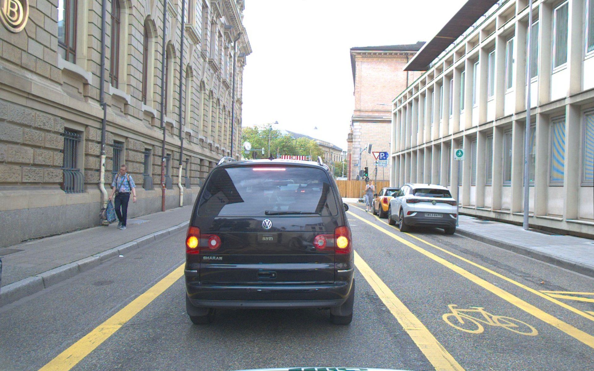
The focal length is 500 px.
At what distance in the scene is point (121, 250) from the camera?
1073 cm

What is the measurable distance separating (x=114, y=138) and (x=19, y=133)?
19.2 feet

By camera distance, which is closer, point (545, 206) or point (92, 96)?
point (92, 96)

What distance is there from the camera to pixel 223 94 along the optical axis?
4139cm

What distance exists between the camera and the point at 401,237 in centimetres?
1480

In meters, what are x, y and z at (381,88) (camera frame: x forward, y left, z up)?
(64.54, -10.27, 11.57)

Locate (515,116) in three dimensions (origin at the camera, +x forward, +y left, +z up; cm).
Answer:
(1953, -837, 245)

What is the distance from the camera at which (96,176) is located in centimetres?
1445

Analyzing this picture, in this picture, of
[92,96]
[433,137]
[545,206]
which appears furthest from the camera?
[433,137]

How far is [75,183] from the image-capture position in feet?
45.0

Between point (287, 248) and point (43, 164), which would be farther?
point (43, 164)

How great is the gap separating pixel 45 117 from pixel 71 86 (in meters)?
2.08

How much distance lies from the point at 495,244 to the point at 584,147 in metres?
4.21

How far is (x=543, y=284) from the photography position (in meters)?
8.31

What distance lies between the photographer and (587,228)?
14.6 m

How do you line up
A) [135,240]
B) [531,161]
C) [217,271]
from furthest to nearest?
1. [531,161]
2. [135,240]
3. [217,271]

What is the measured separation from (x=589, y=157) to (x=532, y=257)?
5.31m

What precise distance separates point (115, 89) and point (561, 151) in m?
15.5

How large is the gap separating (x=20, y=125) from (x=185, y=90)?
661 inches

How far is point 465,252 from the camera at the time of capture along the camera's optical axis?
1209 cm

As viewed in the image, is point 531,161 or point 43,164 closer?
point 43,164

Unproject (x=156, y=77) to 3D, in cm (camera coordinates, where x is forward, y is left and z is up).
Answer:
(2124, 619, 426)

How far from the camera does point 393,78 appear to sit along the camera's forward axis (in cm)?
6444
